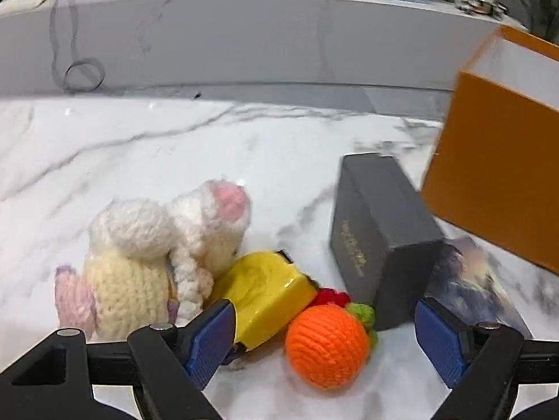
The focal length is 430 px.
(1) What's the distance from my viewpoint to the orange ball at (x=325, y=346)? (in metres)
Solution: 0.192
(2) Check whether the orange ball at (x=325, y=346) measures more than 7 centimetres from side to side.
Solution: no
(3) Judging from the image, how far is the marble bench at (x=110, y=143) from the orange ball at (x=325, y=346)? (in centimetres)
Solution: 27.6
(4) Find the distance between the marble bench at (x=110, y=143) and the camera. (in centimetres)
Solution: 34.6
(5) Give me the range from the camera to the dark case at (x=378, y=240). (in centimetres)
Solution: 20.5
